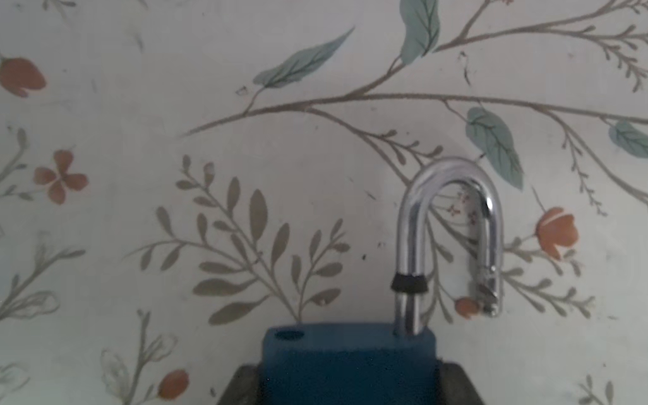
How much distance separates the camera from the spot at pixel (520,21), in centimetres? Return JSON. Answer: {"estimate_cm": 11}
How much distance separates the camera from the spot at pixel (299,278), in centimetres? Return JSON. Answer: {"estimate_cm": 11}
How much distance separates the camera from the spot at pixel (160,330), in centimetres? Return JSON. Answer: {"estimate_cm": 11}
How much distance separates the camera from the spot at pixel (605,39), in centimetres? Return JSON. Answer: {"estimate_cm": 11}
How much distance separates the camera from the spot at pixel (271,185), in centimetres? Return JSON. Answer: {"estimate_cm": 11}
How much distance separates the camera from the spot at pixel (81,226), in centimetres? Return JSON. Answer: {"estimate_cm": 11}
